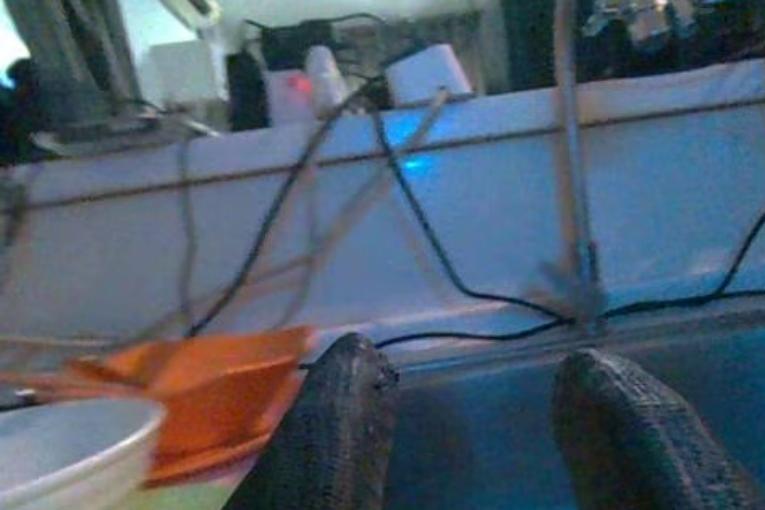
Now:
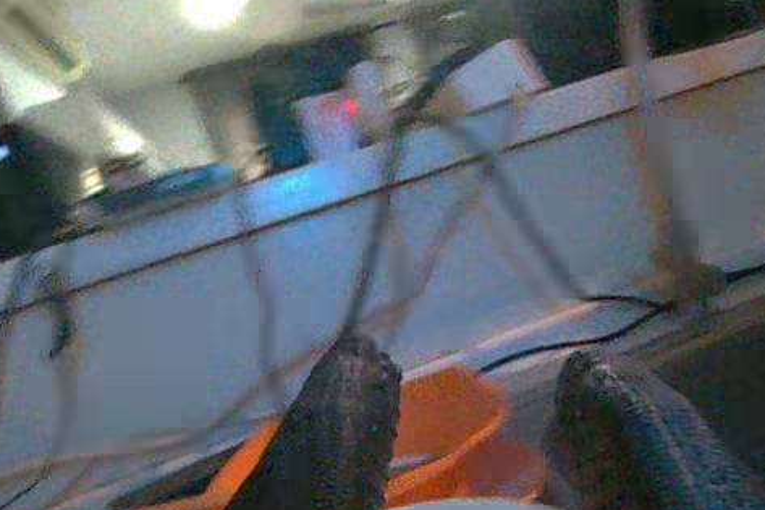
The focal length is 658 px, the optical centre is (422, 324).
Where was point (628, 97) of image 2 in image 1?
[549, 118]
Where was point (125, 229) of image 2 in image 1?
[81, 161]
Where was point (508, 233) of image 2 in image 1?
[418, 226]
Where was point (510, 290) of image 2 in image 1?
[412, 278]
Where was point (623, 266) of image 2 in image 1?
[524, 277]
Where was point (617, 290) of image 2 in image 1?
[511, 298]
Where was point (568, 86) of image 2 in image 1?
[492, 99]
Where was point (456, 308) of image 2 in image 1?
[360, 284]
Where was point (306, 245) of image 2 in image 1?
[233, 202]
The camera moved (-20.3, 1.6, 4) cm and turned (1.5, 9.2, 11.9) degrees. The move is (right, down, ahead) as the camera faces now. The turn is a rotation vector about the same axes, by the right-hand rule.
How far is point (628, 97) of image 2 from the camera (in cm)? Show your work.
Match in image 1: (549, 118)
Lens distortion: small
With the camera's turn undone = (549, 118) rotated by (-1.5, -9.2, -11.9) degrees = (400, 129)
Disparity in x = 400 - 628 = -228 px
Pixels from centre = 400 - 422 = -22 px
Depth = (focal length * move right - pixels from centre * move ahead) / disparity = (658 * (-20.3) - (-22) * 4) / (-228) = (-13357.4 - (-88)) / (-228) = -13269.4 / (-228) = 58.2 cm
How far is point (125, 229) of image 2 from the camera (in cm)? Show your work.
Match in image 1: (81, 161)
Lens distortion: small
With the camera's turn undone = (81, 161) rotated by (-1.5, -9.2, -11.9) degrees = (-92, 255)
Disparity in x = -92 - 125 = -217 px
Pixels from centre = -92 - 422 = -514 px
Depth = (focal length * move right - pixels from centre * move ahead) / disparity = (658 * (-20.3) - (-514) * 4) / (-217) = (-13357.4 - (-2056)) / (-217) = -11301.4 / (-217) = 52.1 cm
